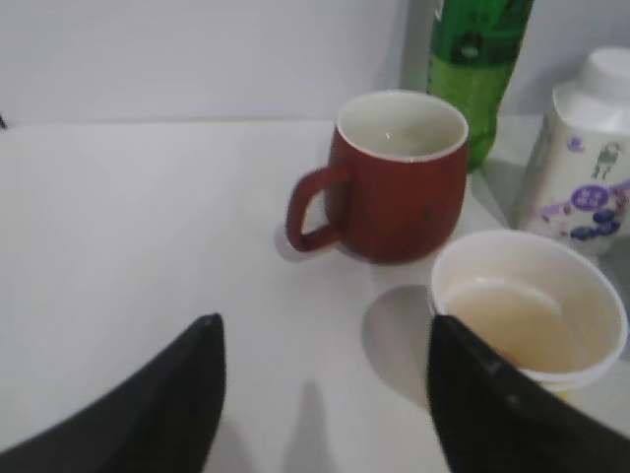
Which way is the bottle at <477, 33>, left or right of the gripper jaws? Answer in a sentence.
I'd say right.
In gripper-forward terms, how far away is the bottle at <477, 33> from the tips? No need to be exact. Tell me briefly.
Roughly 9 inches.
up or down, gripper frame, gripper line to the bottle at <477, 33>, how far
No need to be exact. Tell me briefly.
Around 3 inches up, I think.
